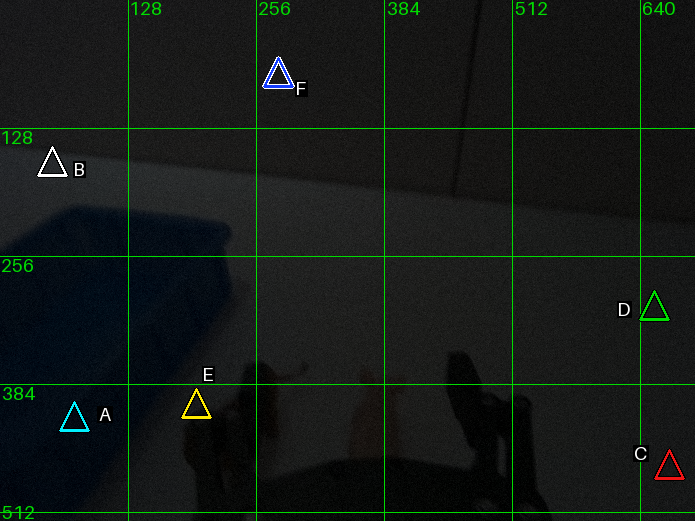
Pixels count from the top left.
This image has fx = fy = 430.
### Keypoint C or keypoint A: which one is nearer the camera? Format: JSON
{"answer": "keypoint A"}

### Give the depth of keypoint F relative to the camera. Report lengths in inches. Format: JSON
{"answer_in": 21.5}

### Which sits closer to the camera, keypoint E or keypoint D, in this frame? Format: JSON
{"answer": "keypoint E"}

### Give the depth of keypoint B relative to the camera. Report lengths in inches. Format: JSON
{"answer_in": 26.9}

